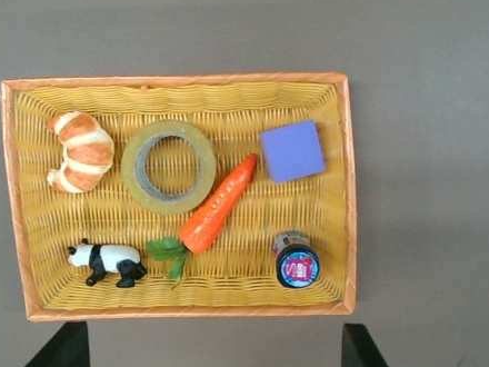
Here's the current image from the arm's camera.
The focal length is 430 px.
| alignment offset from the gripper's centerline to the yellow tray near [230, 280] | left 0.006 meters, down 0.096 meters |
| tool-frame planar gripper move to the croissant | left 0.174 meters, up 0.086 meters |
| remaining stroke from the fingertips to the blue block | 0.333 meters |
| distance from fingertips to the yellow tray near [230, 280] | 0.402 meters |
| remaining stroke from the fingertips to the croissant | 0.346 meters |
